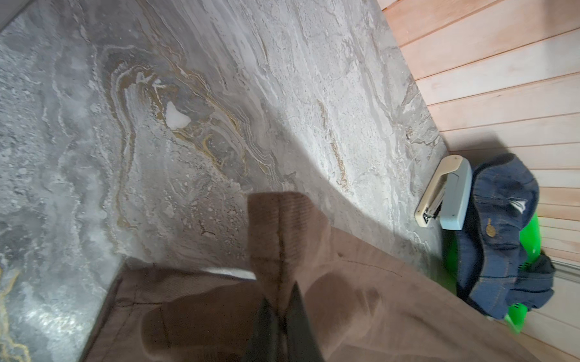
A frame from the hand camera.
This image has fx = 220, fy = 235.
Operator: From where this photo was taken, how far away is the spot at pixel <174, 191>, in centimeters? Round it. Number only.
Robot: 19
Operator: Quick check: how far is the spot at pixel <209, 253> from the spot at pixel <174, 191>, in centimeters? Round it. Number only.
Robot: 7
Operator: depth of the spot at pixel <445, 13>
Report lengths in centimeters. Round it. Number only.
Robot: 32
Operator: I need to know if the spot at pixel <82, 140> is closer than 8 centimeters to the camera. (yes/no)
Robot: no
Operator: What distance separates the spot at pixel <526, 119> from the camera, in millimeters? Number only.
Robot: 391
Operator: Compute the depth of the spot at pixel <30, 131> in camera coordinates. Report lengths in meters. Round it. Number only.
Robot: 0.14
